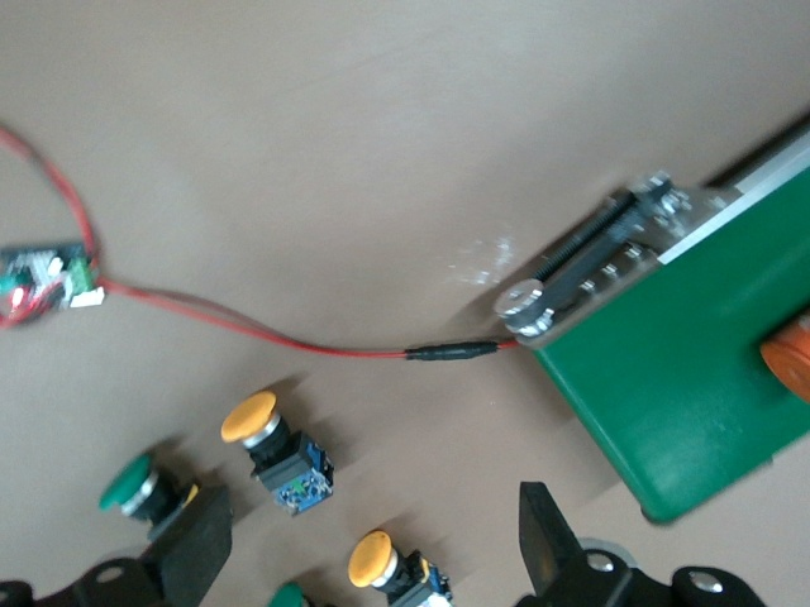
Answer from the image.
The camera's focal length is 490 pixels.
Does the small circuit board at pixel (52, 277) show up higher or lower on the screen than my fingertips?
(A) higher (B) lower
(A)
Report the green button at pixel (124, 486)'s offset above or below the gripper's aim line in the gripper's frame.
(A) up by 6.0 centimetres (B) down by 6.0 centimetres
(B)
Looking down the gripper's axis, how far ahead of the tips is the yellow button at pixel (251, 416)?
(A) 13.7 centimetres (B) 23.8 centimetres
(A)
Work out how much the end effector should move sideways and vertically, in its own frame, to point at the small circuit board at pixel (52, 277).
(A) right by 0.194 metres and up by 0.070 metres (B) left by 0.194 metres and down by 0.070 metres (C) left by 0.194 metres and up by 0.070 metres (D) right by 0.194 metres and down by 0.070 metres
(C)
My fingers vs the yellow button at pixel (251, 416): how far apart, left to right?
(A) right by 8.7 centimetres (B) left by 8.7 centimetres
(B)
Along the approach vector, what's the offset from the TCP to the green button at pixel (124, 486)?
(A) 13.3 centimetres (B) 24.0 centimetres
(A)
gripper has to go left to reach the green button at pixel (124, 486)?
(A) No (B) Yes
(B)
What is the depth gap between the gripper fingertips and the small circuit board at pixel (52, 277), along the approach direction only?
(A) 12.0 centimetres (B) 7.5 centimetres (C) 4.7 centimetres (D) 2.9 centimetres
(A)
